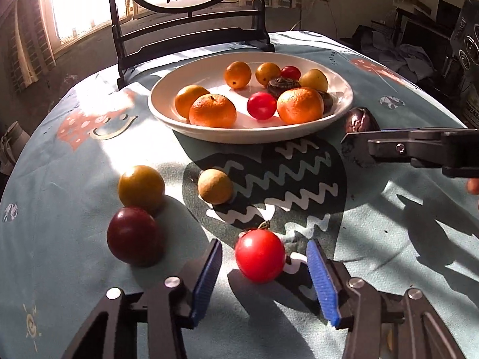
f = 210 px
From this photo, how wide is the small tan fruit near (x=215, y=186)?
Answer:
27 mm
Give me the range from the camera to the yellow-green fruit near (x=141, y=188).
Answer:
130 mm
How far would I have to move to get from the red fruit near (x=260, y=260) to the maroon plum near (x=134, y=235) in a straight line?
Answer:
78 mm
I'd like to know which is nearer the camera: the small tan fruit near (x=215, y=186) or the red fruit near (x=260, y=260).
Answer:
the red fruit
